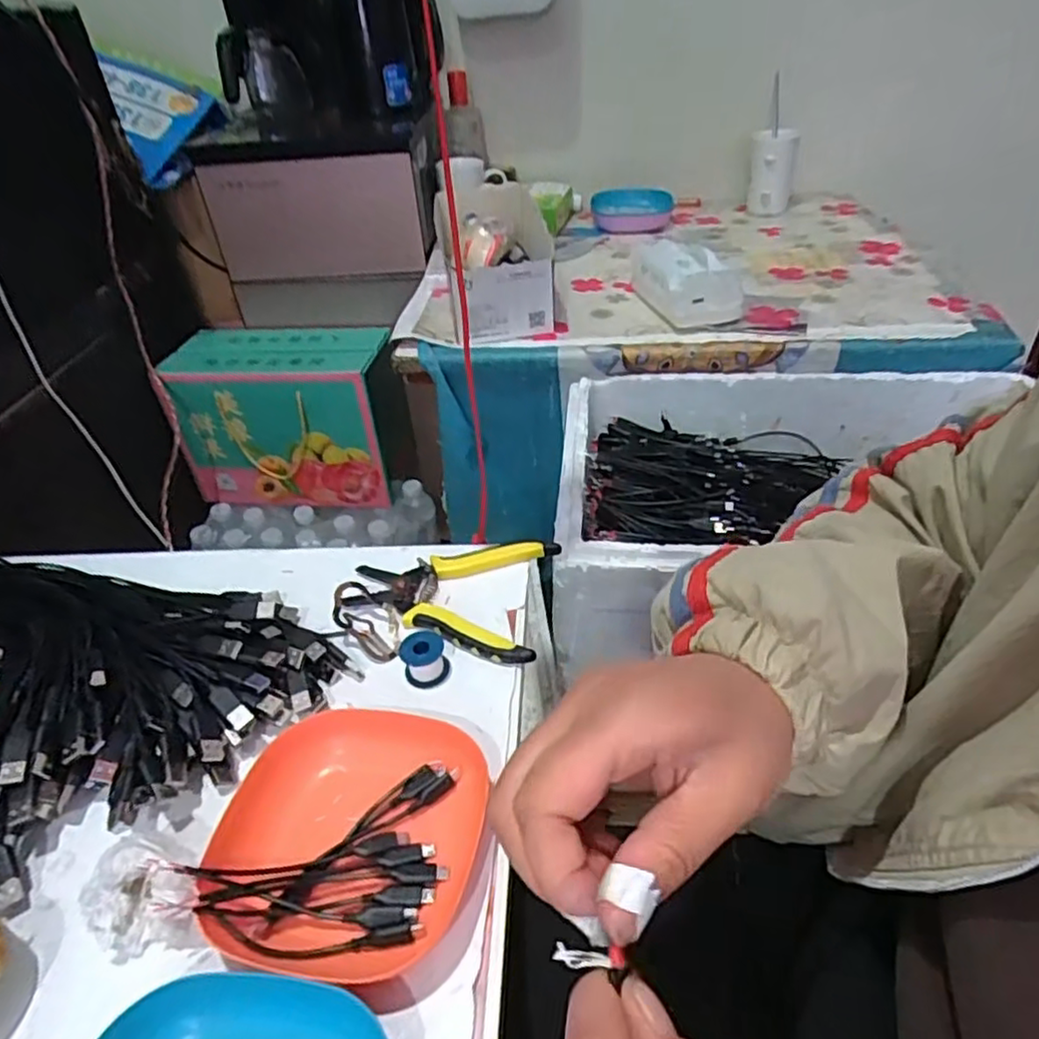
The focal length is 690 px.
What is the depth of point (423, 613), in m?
0.517
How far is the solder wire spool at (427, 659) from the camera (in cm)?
46.8
